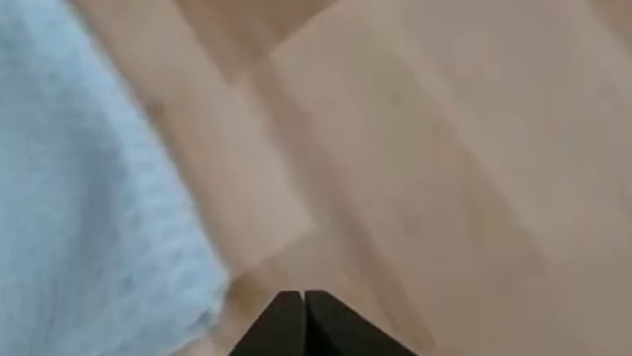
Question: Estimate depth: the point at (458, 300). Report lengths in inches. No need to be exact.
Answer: Looks like 6 in.

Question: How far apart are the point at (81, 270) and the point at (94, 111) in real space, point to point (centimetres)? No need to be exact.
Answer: Straight line: 5 cm.

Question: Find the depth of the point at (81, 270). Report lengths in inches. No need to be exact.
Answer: About 6 in from the camera.

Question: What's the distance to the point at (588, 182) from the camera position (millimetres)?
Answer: The camera is 147 mm from the point at (588, 182).

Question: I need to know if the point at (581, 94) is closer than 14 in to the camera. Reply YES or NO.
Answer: YES

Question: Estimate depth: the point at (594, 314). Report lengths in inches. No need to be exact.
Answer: I'd estimate 6 in.

